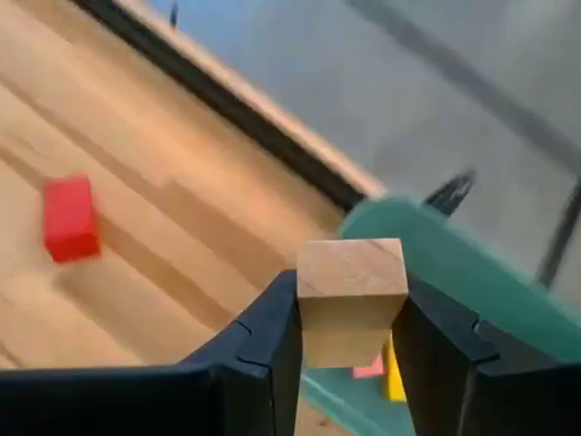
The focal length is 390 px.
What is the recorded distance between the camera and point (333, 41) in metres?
1.473

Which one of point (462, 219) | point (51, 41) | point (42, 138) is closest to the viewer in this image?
point (42, 138)

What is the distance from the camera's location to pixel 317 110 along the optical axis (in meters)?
1.352

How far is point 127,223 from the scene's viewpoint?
303mm

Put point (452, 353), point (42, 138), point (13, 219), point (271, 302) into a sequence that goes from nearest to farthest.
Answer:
1. point (452, 353)
2. point (271, 302)
3. point (13, 219)
4. point (42, 138)

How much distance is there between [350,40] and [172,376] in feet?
5.343

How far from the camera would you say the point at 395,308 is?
0.090m

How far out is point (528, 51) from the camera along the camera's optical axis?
1.715 metres

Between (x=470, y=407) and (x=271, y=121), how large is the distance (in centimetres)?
30.9

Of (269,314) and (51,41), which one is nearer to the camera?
(269,314)

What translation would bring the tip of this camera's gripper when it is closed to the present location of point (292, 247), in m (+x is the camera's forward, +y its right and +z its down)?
(0.214, -0.015, 0.005)

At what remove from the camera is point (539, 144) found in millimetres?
1523

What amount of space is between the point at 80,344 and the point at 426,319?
0.864ft

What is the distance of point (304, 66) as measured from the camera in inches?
55.46

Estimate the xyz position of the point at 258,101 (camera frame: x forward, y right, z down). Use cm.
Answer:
(34.9, -2.8, -10.2)

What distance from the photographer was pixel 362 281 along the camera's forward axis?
3.42 inches

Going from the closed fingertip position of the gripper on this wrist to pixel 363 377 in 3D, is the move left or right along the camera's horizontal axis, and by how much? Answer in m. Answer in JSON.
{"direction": "right", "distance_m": 0.038}

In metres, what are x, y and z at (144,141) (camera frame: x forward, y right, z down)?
(0.329, -0.118, -0.063)

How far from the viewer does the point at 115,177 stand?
0.313m

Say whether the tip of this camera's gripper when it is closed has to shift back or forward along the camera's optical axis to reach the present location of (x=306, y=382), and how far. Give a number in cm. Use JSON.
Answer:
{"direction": "forward", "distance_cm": 17.4}

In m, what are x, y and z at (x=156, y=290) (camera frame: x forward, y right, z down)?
(0.290, -0.096, 0.052)

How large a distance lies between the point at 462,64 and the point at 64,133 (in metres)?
1.640

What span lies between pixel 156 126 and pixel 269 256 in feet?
0.471

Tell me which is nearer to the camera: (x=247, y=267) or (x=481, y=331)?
(x=481, y=331)

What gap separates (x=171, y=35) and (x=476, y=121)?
4.659 feet

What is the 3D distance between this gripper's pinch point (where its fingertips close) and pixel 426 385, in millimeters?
37

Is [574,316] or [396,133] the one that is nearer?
[574,316]
